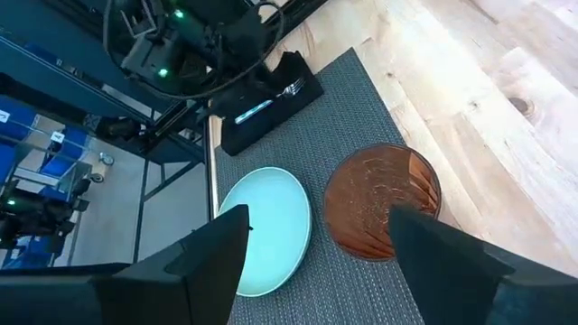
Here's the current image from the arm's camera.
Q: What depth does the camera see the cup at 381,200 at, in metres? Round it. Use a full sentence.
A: The distance between the lens and the cup at 381,200 is 0.21 m.
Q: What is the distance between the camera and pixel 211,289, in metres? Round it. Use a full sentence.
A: From the viewpoint of this photo, pixel 211,289 is 0.07 m away.
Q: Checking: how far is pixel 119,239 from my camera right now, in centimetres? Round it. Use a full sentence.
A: Pixel 119,239 lies at roughly 268 cm from the camera.
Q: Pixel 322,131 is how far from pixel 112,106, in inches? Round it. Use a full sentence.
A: The distance from pixel 112,106 to pixel 322,131 is 64 in.
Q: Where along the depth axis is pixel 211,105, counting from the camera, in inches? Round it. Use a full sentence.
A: Seen from the camera, pixel 211,105 lies at a depth of 18 in.
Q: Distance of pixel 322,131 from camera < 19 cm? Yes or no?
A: no
